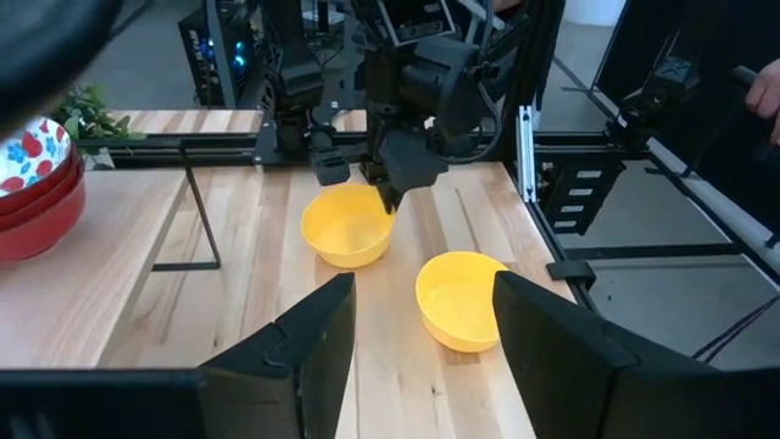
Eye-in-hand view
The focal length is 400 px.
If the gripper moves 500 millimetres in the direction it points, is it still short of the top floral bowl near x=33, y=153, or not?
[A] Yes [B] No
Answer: B
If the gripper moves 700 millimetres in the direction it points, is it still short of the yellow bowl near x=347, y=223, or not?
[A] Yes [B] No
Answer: B
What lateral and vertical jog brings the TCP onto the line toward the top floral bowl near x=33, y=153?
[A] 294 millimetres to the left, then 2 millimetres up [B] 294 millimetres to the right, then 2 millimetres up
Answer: A
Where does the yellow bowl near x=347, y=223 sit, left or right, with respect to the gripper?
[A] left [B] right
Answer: A
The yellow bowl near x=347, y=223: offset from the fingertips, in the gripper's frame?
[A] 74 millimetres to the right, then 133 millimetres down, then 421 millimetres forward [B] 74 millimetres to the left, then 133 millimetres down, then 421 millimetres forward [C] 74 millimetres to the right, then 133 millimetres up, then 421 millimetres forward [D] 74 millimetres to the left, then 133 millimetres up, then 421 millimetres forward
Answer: B
